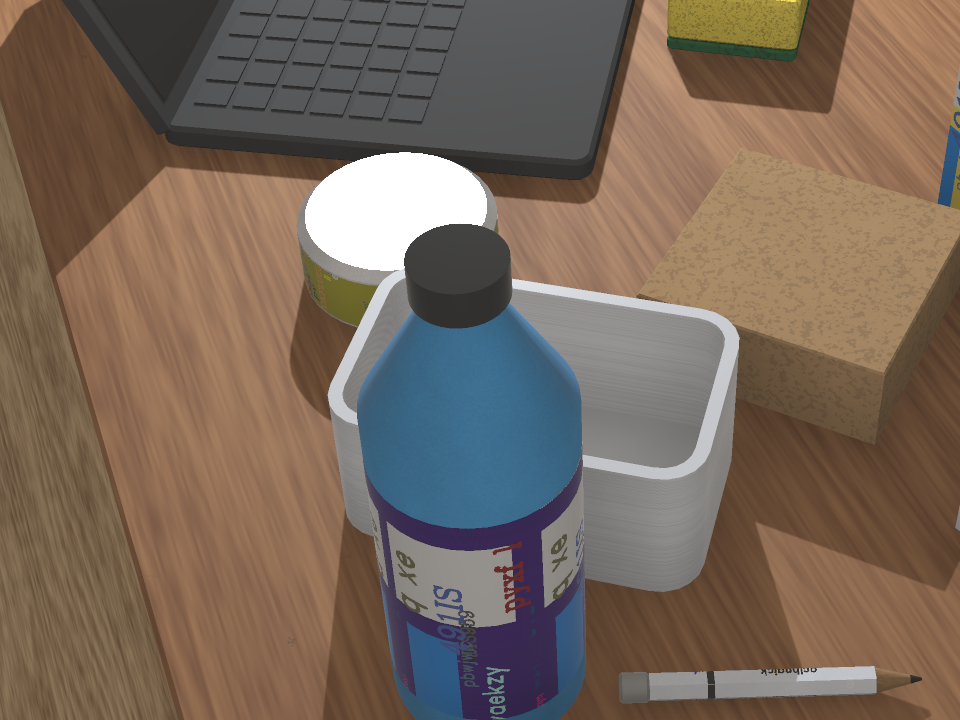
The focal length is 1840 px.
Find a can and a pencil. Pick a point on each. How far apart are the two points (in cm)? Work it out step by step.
Can: at (380, 223), depth ≈ 76.9 cm
Pencil: at (758, 683), depth ≈ 62.6 cm
Difference in the image plane ≈ 21.6 cm
Depth difference = 76.9 - 62.6 = 14.3 cm
Total distance = √(difference in the image plane² + depth difference²) = √(21.6² + 14.3²) = 25.9 cm
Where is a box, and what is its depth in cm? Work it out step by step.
Location: (816, 286)
Edges: (673, 244), (933, 333)
Span in pixels = √((933 - 673)² + (333 - 244)²) = 275 px
Actual span ≈ 10.9 cm
Distance = focal length × actual span / span in pixels = 1840 × 10.9 / 275 = 72.9 cm
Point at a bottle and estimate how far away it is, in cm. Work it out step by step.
Location: (476, 492)
Edges: (365, 474), (582, 470)
Span in pixels = √((582 - 365)² + (474 - 470)²) = 217 px
Actual span ≈ 6.6 cm
Distance = focal length × actual span / span in pixels = 1840 × 6.6 / 217 = 56.0 cm
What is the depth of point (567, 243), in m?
0.807
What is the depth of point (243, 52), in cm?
90.0
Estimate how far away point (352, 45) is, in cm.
90.1
